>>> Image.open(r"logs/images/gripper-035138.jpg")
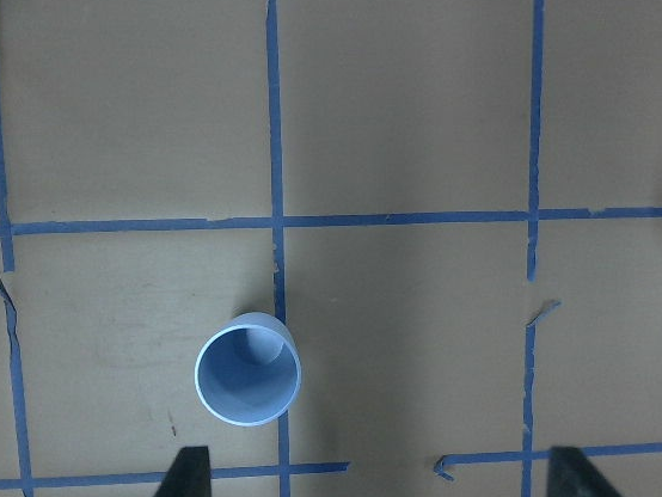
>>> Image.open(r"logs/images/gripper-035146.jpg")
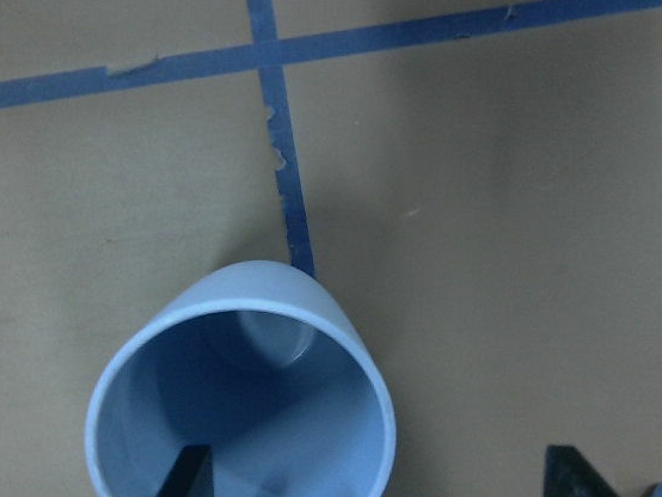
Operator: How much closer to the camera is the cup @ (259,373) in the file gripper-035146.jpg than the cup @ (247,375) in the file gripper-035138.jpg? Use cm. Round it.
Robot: 25
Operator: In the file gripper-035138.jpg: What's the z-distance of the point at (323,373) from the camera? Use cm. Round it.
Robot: 52
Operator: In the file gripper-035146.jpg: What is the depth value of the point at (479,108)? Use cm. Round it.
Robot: 23
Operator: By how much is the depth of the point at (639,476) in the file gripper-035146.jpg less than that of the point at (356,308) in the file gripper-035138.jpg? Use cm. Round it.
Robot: 24
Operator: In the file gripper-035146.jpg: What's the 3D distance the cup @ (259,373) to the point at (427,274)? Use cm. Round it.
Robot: 9
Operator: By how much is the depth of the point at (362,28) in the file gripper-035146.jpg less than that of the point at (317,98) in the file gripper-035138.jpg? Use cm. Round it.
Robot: 27
